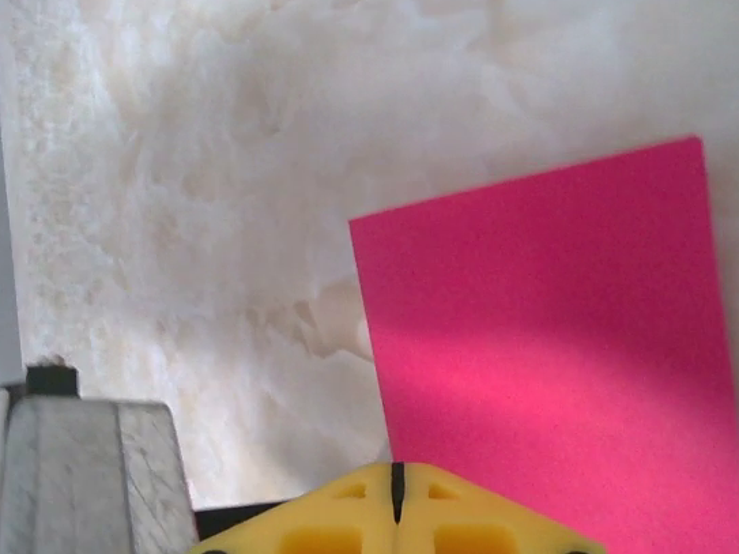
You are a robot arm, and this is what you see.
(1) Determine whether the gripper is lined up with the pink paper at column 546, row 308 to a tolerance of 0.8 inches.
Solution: no
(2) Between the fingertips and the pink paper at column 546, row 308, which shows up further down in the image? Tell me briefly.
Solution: In the image, the fingertips appear further down.
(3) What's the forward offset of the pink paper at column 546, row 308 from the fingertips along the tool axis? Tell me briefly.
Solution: 1.7 inches ahead.
